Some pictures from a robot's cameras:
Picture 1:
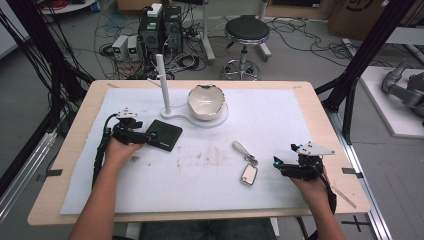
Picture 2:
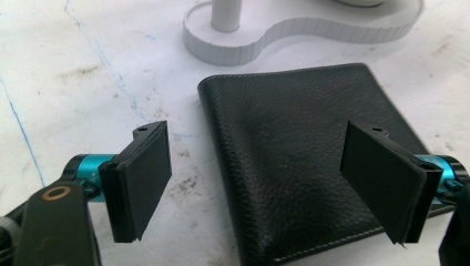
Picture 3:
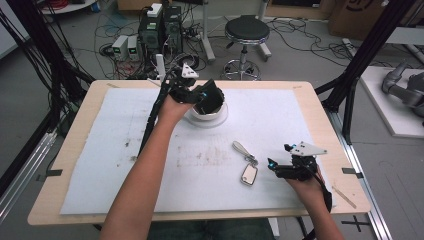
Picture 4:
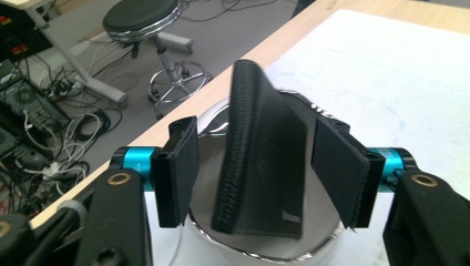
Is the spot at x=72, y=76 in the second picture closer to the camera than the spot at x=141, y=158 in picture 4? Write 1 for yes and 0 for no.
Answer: 0
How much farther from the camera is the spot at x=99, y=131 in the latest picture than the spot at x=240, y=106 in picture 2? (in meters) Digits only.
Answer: 1.141
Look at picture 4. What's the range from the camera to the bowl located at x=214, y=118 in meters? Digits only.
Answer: 0.164
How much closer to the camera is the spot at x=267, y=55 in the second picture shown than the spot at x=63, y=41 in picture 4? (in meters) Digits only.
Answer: 1.200
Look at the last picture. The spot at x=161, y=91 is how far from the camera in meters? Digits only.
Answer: 1.310
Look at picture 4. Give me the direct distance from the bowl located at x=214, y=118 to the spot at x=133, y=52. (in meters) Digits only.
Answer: 0.905
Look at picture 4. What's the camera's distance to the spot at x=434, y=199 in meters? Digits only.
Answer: 0.060
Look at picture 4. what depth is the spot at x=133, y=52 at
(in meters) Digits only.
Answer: 0.930
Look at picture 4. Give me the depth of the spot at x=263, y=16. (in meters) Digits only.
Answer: 1.714
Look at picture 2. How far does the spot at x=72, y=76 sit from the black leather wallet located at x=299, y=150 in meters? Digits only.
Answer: 0.139
